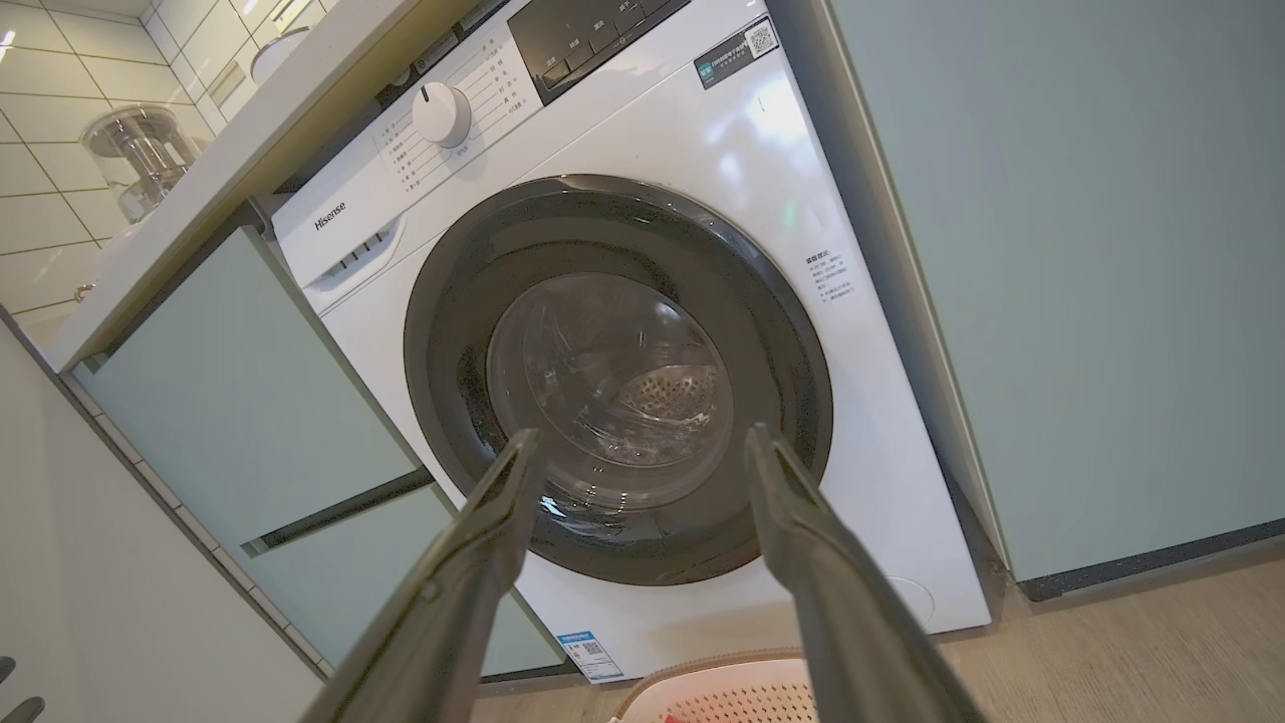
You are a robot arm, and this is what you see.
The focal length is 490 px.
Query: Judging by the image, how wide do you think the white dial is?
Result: About 61 mm.
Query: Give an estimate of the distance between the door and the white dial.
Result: About 325 mm.
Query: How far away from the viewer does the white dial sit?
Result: About 468 mm.
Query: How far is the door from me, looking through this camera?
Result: About 576 mm.
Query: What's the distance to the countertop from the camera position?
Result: About 516 mm.
